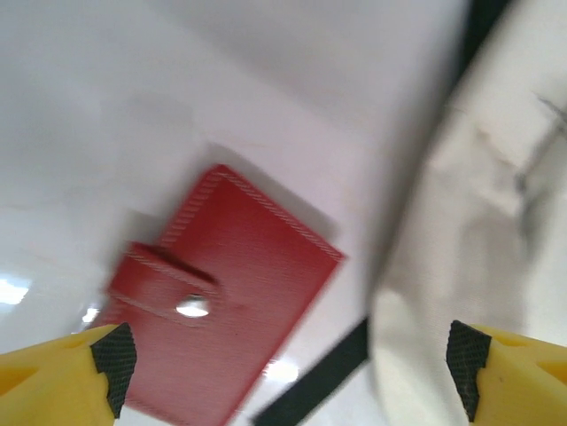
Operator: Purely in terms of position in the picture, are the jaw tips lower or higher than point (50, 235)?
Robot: lower
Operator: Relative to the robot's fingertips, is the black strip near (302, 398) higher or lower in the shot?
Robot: lower
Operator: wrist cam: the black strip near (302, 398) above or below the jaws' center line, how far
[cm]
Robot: down by 10.5 centimeters
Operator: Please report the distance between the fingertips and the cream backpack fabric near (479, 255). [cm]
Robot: 11.7 centimeters
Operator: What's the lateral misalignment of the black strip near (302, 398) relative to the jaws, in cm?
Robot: right by 0.8 centimeters
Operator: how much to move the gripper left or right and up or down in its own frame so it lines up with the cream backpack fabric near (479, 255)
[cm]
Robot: right by 9.1 centimeters and down by 2.0 centimeters
